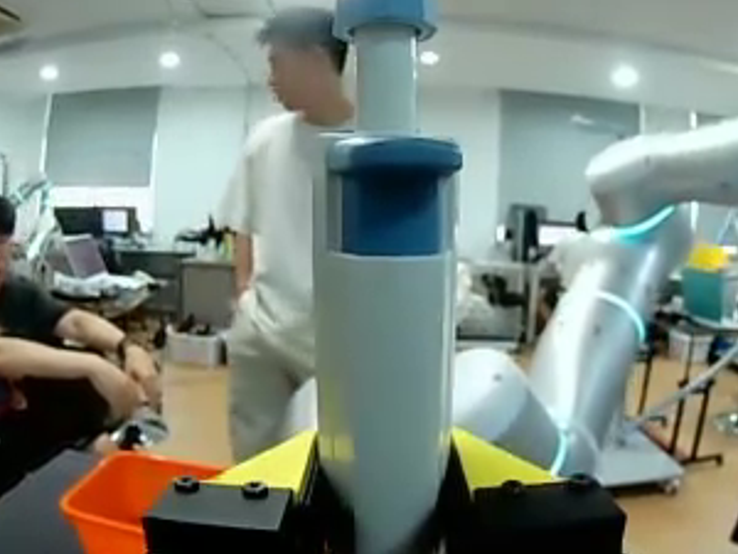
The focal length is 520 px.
3D distance between the spot at x=456, y=116 and the spot at x=65, y=45 - 3.8 meters
depth of the spot at x=65, y=45 - 3.5 meters
depth at the spot at x=685, y=77 - 3.9 meters
more distant of the spot at x=456, y=116 / the spot at x=567, y=48 - the spot at x=456, y=116
nearest pick (the spot at x=576, y=6, the spot at x=517, y=178) - the spot at x=576, y=6
estimated 3D distance, the spot at x=567, y=48 to the spot at x=517, y=178 - 1.8 meters
the spot at x=138, y=77 depth (from camera) - 4.8 meters
